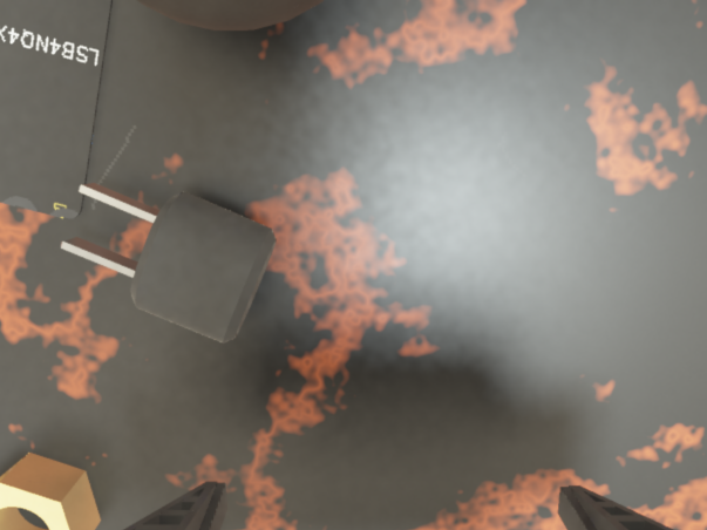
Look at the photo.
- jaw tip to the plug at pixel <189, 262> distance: 67 mm.
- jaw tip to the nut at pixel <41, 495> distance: 82 mm.
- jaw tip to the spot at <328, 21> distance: 103 mm.
